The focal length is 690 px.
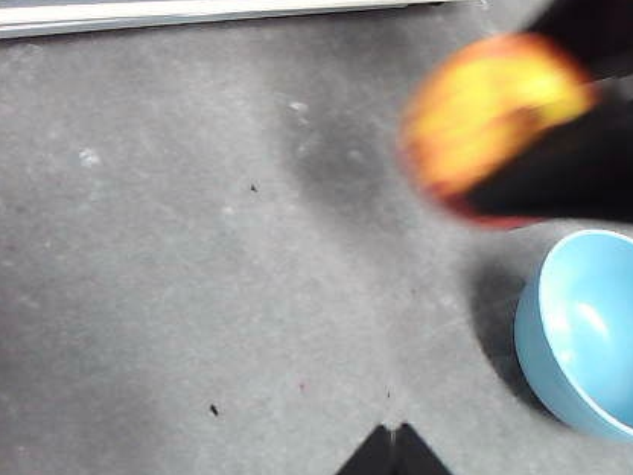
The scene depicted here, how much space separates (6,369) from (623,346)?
329 mm

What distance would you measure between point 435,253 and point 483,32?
21.3cm

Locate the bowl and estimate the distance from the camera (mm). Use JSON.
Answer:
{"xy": [620, 337], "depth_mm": 405}

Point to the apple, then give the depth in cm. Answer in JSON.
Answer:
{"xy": [498, 124], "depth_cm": 23.0}

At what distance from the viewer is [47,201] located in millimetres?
336

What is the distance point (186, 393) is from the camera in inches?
12.32

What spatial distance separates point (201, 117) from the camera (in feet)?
1.280

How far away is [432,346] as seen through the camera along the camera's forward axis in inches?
14.64

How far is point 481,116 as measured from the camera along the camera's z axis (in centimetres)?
23.2

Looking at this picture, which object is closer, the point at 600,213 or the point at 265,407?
the point at 600,213

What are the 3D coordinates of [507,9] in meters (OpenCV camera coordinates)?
(0.154, -0.183, 0.555)

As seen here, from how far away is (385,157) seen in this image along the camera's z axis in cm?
42.7

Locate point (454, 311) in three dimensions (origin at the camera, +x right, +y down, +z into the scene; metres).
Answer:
(0.079, 0.042, 0.389)

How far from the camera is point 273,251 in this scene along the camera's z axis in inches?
14.35

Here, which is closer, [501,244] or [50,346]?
[50,346]

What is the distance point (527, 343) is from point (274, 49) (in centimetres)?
23.3

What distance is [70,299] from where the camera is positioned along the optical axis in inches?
12.46

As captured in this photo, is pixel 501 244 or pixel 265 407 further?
pixel 501 244

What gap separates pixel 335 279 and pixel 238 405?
0.088 metres
